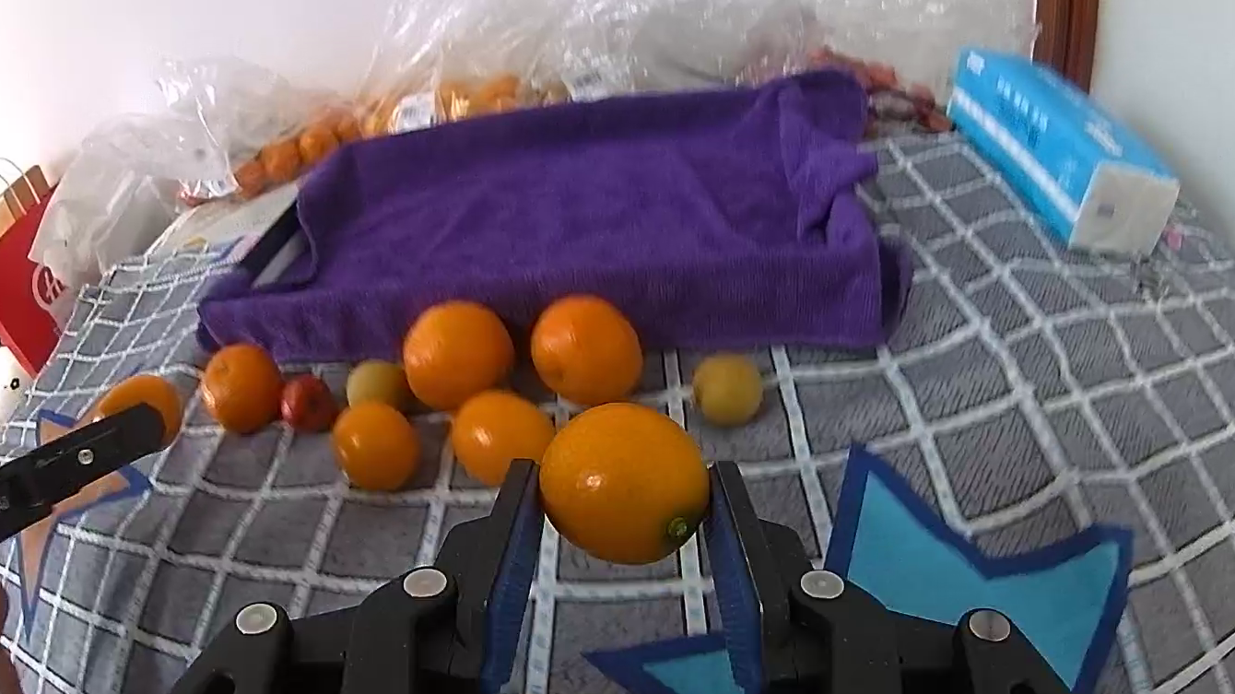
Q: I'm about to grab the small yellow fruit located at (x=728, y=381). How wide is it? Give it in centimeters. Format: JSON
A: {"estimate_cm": 2.4}
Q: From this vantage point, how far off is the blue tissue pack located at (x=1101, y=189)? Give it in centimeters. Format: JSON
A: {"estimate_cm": 20.1}
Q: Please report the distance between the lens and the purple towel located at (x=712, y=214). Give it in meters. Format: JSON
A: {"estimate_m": 0.275}
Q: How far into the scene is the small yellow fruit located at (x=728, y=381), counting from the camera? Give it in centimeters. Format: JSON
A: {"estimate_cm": 18.7}
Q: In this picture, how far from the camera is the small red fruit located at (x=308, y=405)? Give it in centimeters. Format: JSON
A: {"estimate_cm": 20.9}
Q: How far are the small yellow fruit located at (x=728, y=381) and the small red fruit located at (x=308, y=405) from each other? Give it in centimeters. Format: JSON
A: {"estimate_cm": 16.8}
